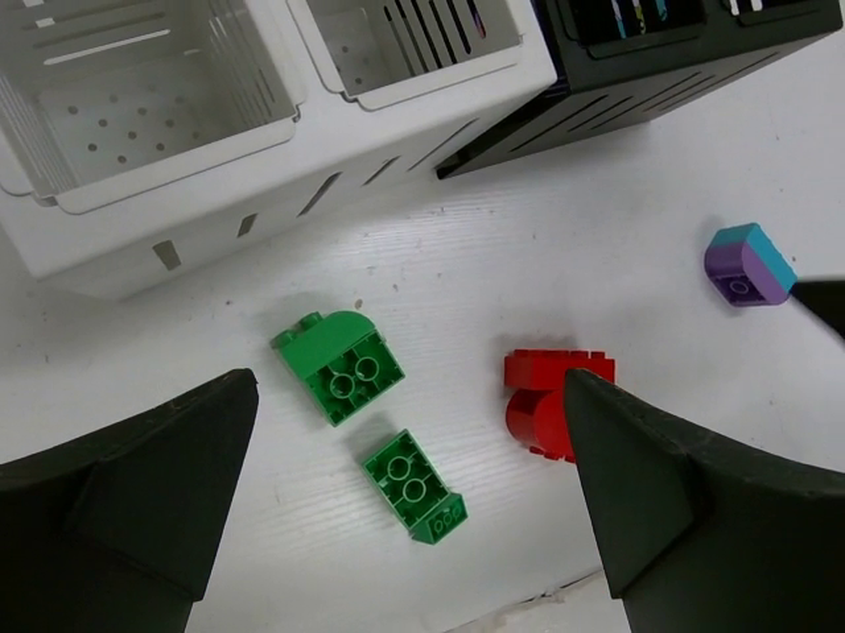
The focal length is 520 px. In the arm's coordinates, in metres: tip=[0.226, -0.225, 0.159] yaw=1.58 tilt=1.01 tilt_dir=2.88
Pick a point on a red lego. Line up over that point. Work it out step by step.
Red lego: pixel (548, 396)
Spot straight below the gripper: (320, 371)
Offset right in the picture ≈ 0.135 m
Offset up in the picture ≈ -0.017 m
Picture right, in the arm's axes = (cos(yaw), sin(yaw)) = (cos(1.58), sin(1.58)) = (-0.009, 1.000)
Picture up, in the arm's axes = (-sin(yaw), cos(yaw)) = (-1.000, -0.009)
Move = offset right × picture right + offset up × picture up = 0.135 × (-0.009, 1.000) + (-0.017) × (-1.000, -0.009) = (0.016, 0.135) m
Target = tip + move = (0.226, -0.225) + (0.016, 0.135) = (0.242, -0.090) m
Length of the move = √(0.016² + 0.135²) = 0.136 m
Lined up before the move (within 0.02 m)? 0.136 ≥ 0.02, so no
